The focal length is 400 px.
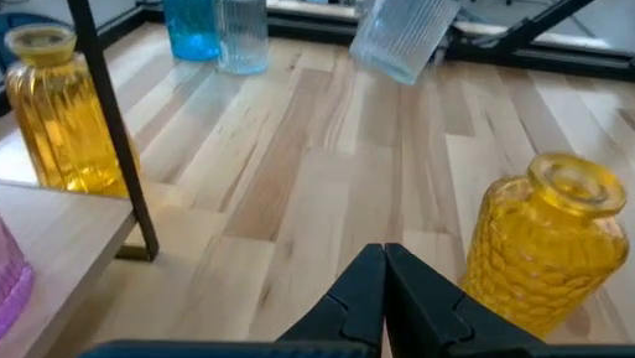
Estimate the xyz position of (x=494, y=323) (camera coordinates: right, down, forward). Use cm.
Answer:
(2.8, 2.3, 6.0)

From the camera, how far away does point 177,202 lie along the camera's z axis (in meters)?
0.308

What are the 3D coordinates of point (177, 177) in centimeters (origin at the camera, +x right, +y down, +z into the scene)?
(-11.1, -0.1, 33.1)

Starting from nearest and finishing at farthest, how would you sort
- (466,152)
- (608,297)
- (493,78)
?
1. (608,297)
2. (466,152)
3. (493,78)

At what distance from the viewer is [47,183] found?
29.0 cm

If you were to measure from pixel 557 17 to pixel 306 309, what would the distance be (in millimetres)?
502

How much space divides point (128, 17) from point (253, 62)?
208mm

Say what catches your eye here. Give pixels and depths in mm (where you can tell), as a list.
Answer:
- clear ribbed vase [404, 22]
- yellow vase [552, 245]: 178 mm

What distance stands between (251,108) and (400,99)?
16.5cm

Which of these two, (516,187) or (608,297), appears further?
(608,297)

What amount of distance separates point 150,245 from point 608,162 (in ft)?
1.347

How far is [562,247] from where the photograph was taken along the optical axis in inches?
6.96

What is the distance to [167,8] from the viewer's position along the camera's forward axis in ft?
1.591

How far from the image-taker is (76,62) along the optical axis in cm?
26.5

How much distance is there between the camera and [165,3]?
0.483 metres

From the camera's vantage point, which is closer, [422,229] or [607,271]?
[607,271]

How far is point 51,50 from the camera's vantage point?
25.4 centimetres

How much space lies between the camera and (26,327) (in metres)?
0.178
